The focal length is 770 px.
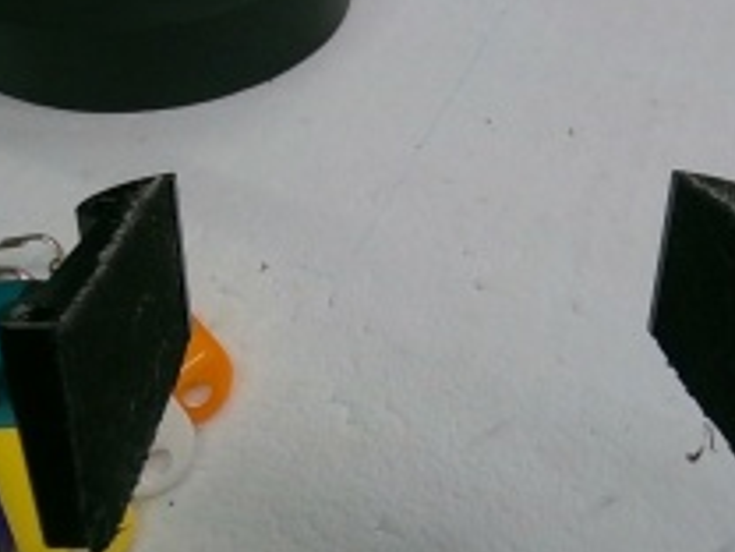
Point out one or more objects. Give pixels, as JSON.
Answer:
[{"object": "tags", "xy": [196, 376]}]

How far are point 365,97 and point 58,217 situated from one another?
10.3 cm

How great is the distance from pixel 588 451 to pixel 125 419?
11.0 cm

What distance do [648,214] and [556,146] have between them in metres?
0.036

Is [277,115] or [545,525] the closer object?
[545,525]

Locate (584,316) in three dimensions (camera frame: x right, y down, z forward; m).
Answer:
(0.054, 0.010, 0.190)

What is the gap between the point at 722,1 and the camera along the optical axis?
29.8cm

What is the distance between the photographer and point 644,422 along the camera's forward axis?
0.558 ft

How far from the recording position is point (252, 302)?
192 mm

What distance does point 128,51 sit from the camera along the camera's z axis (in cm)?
22.8

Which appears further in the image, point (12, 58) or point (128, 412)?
point (12, 58)

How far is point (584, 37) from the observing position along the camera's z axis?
10.92 inches

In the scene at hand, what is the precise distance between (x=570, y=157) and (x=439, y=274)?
64 millimetres

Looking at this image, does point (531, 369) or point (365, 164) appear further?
point (365, 164)

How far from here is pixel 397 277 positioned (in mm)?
198

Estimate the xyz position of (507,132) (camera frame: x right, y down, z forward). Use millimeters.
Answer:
(44, -45, 240)

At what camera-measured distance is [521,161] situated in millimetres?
230

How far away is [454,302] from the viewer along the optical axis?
0.632ft
